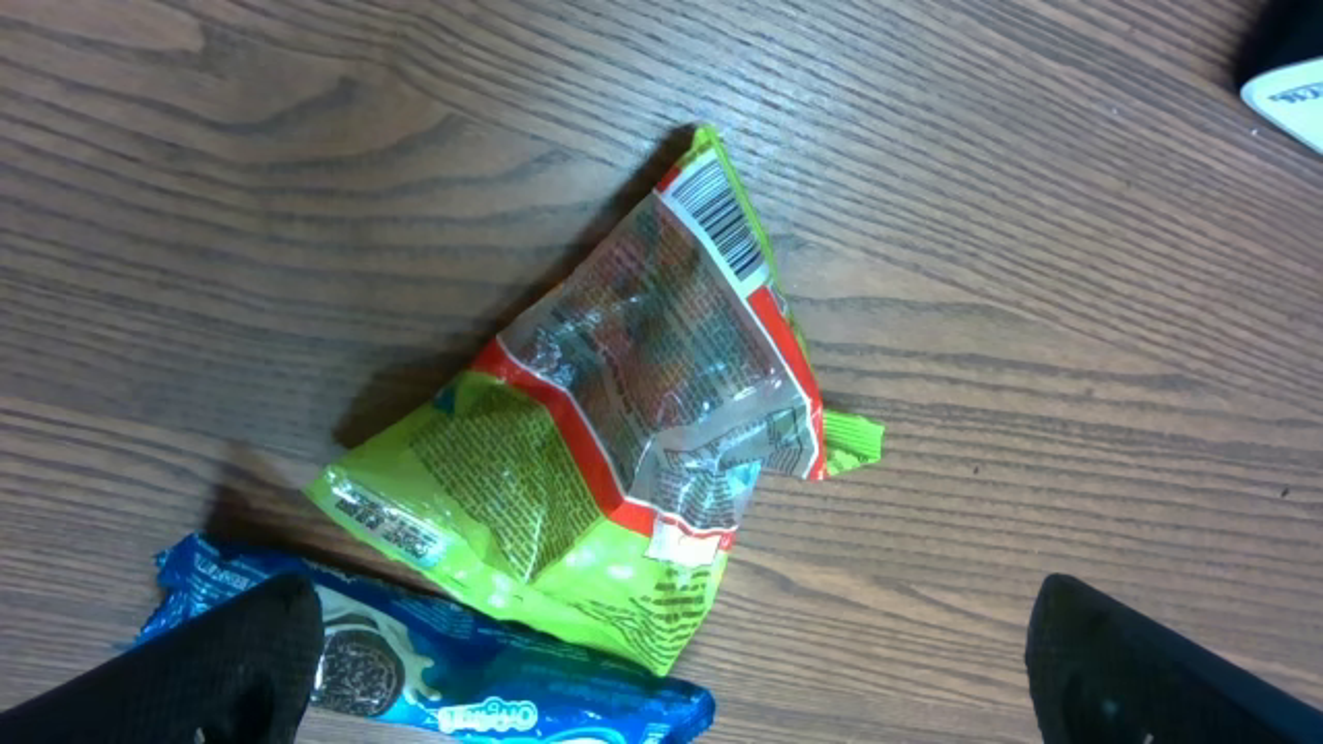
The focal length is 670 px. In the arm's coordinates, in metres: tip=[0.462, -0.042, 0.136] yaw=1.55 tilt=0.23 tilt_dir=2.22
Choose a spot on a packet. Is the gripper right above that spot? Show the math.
Packet: at (552, 488)
Going straight down, the gripper lands at: (594, 375)
Gap right in the picture ~ -0.014 m
Gap up in the picture ~ -0.034 m
Picture right, in the arm's axes = (cos(yaw), sin(yaw)) = (cos(1.55), sin(1.55)) = (0.021, 1.000)
Picture up, in the arm's axes = (-sin(yaw), cos(yaw)) = (-1.000, 0.021)
Move = gap right * picture right + gap up * picture up = -0.014 * (0.021, 1.000) + (-0.034) * (-1.000, 0.021) = (0.034, -0.015) m
Target = tip + move = (0.462, -0.042) + (0.034, -0.015) = (0.496, -0.057) m
Distance to move = sqrt(0.034**2 + (-0.015)**2) = 0.037 m
Lined up (within 0.02 m)? 0.037 >= 0.02, so no
